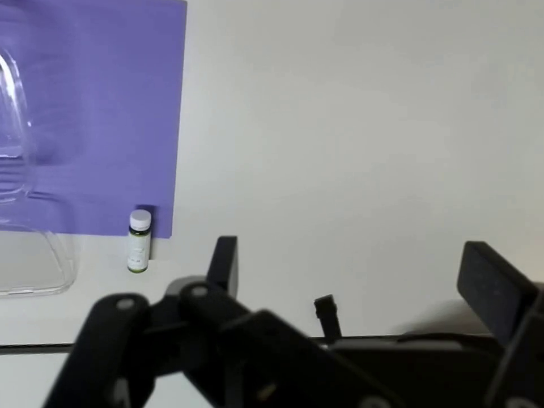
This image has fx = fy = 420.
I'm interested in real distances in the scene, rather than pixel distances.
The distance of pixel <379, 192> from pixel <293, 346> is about 18.0 inches.
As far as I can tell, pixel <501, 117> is 19.5 inches from the camera.
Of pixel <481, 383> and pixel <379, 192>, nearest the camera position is pixel <481, 383>.
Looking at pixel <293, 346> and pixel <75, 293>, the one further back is pixel <75, 293>.
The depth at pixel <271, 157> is 18.4 inches.
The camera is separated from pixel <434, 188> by 21.0 inches.
